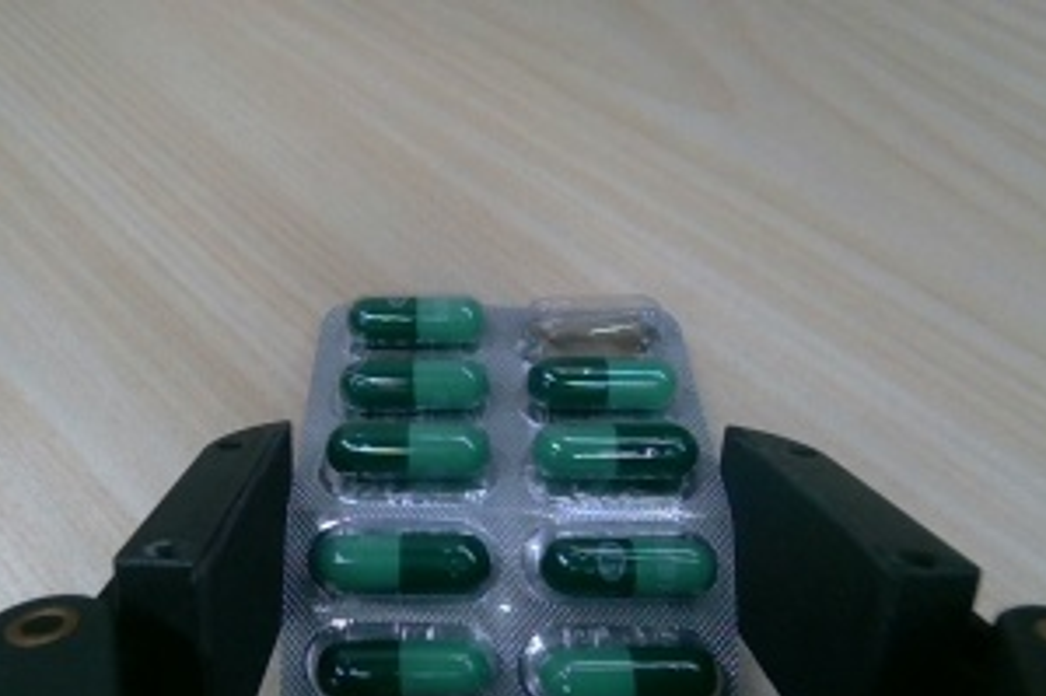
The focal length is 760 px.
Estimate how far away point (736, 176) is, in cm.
14.0
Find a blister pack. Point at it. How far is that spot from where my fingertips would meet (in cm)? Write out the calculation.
Where the fingertips would meet: at (489, 463), depth ≈ 11.2 cm
Blister pack: at (509, 634), depth ≈ 8.1 cm
Forward = object depth − fingertip depth = 8.1 − 11.2 = -3.1 cm
Right of the fingertips ≈ 0.0 cm
Down from the fingertips ≈ 1.6 cm
Straight-line distance = √(forward² + right² + down²) = √((-3.1)² + 0.0² + 1.6²) = 3.5 cm
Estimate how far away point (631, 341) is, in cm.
10.1
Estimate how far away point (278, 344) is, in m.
0.127
